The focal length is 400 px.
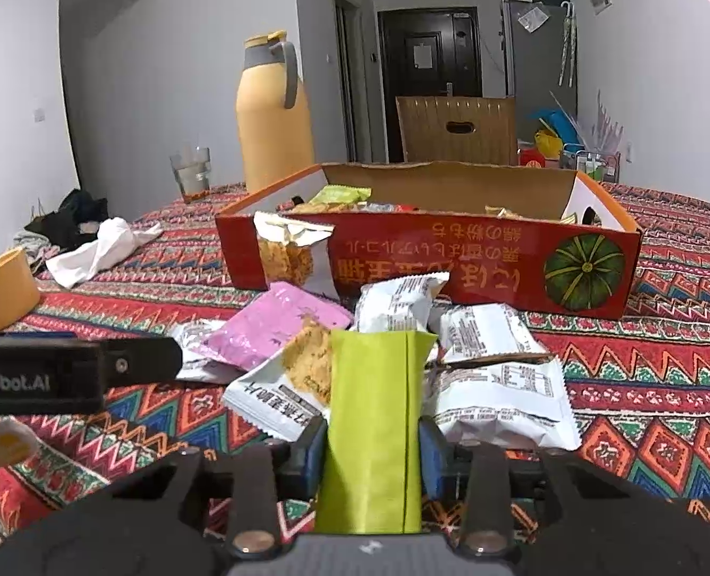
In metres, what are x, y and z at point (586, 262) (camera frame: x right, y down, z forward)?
(0.154, -0.021, 0.233)

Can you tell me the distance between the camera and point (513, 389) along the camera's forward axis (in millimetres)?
176

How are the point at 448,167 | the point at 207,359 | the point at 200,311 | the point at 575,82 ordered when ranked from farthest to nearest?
the point at 575,82 > the point at 448,167 > the point at 200,311 > the point at 207,359

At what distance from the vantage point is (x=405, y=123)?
3.931ft

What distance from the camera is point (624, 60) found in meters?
1.412

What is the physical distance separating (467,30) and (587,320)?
4929 mm

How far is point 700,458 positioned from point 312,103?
3.088 m

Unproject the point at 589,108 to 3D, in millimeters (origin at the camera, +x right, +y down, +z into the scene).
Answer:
(1562, -1283, 2168)

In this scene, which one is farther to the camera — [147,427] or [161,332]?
[161,332]

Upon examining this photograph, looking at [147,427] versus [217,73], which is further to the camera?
[217,73]

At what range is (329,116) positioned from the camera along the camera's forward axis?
3.109m

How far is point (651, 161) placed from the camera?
4.229 feet

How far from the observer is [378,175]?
19.08 inches

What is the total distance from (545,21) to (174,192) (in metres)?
3.416

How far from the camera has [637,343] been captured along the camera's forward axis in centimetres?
21.8

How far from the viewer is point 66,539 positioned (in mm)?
42

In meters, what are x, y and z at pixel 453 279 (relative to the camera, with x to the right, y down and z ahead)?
(0.069, -0.007, 0.273)

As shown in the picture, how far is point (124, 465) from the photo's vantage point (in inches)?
6.66

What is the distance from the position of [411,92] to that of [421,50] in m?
0.579

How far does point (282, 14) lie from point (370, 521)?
10.347ft

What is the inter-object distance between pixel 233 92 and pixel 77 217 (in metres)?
1.504

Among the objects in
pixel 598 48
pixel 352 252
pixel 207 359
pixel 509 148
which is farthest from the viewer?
pixel 598 48

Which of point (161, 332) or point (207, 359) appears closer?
point (207, 359)
